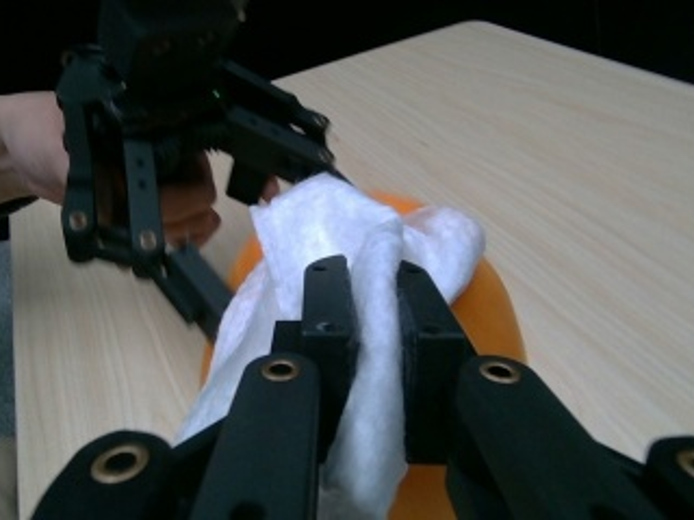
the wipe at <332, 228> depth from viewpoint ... 4.5 inches
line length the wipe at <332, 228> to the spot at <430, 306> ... 1.6 inches
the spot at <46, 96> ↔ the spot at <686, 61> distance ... 64.0 inches
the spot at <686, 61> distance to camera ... 53.1 inches
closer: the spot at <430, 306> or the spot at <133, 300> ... the spot at <430, 306>
